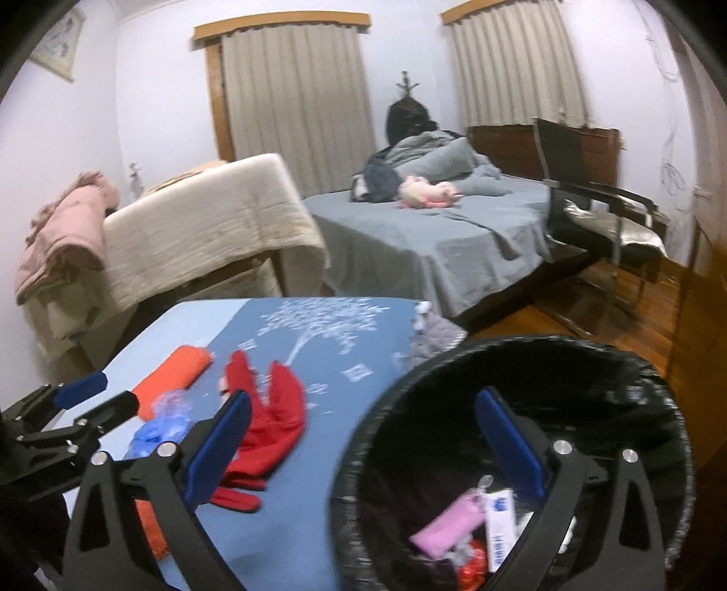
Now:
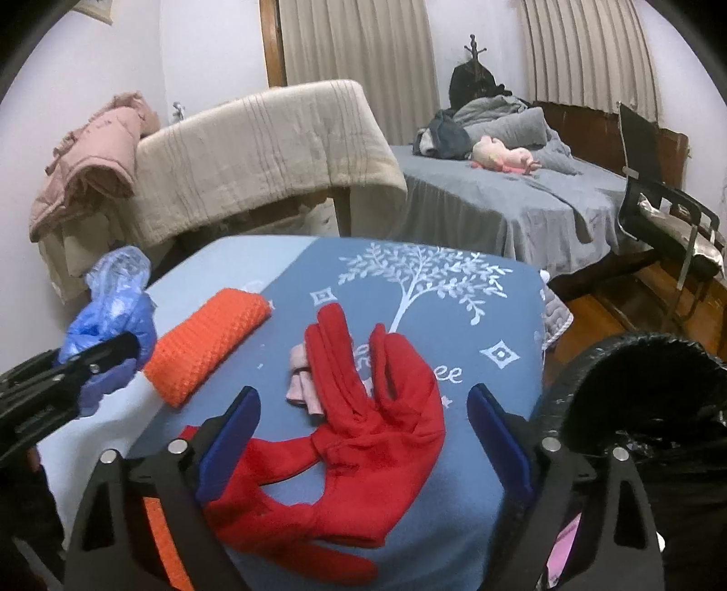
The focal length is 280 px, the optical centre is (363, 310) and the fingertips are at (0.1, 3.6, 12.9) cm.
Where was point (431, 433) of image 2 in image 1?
[295, 422]
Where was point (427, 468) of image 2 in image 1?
[292, 442]
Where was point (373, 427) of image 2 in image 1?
[265, 421]
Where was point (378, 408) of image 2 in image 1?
[268, 410]
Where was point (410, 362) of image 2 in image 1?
[288, 382]
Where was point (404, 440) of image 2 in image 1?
[279, 426]
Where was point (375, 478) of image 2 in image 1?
[261, 449]
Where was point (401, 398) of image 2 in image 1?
[277, 403]
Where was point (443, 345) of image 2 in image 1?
[321, 370]
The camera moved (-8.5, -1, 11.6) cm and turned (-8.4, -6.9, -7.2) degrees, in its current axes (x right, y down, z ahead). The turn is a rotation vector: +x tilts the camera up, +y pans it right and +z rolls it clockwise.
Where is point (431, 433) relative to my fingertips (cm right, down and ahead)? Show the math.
Same point in image 1: (295, 422)
Lens distortion: too large to triangulate
Estimated depth ≈ 15.2 cm
Right of the camera ≈ 4.0 cm
Down from the camera ≈ 7.3 cm
Offset = (right, down, depth) - fingertips = (4.0, 7.3, 15.2) - (0.1, 3.6, 12.9) = (3.9, 3.7, 2.3) cm
Between the fingers? no
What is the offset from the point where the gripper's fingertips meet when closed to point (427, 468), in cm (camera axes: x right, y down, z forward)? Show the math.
Same point in image 1: (292, 442)
Lens distortion: too large to triangulate
Estimated depth ≈ 13.5 cm
Right of the camera ≈ 3.5 cm
Down from the camera ≈ 8.8 cm
Offset = (right, down, depth) - fingertips = (3.5, 8.8, 13.5) - (0.1, 3.6, 12.9) = (3.4, 5.2, 0.6) cm
Between the fingers? no
